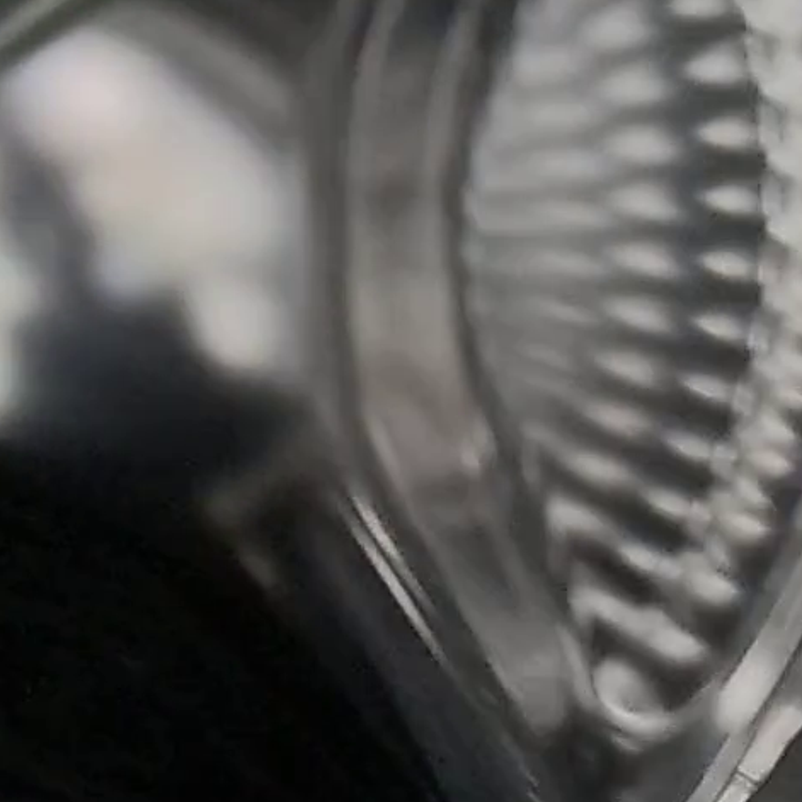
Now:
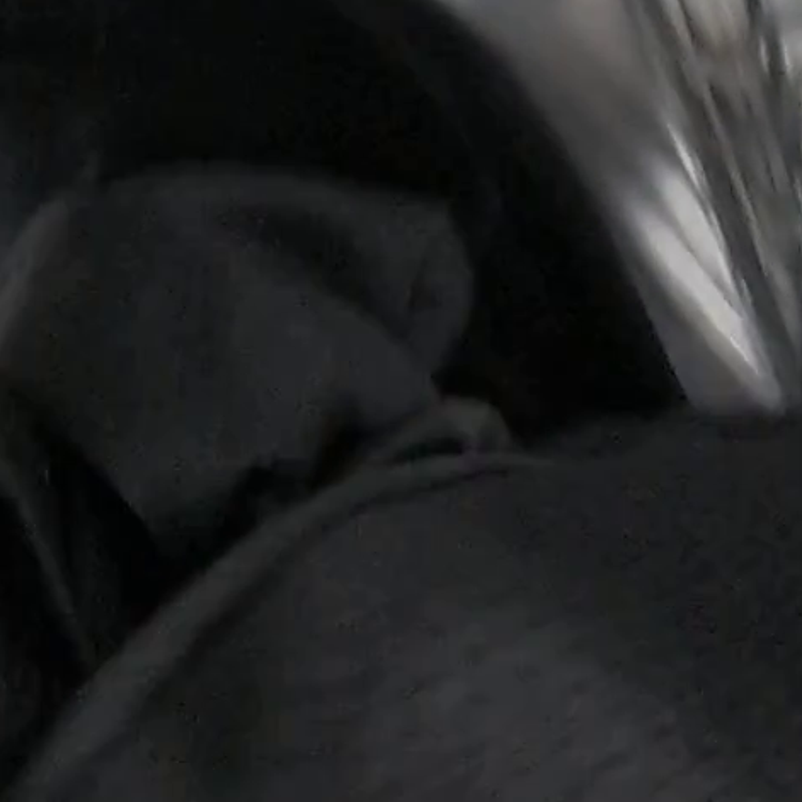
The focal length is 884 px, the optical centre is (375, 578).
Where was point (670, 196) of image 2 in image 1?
[416, 624]
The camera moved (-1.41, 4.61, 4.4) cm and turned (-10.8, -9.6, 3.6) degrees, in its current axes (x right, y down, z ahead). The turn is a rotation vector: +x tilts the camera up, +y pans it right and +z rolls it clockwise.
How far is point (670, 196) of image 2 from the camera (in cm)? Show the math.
In image 1: (416, 624)
Lens distortion: too large to triangulate
Depth ~ 16.5 cm
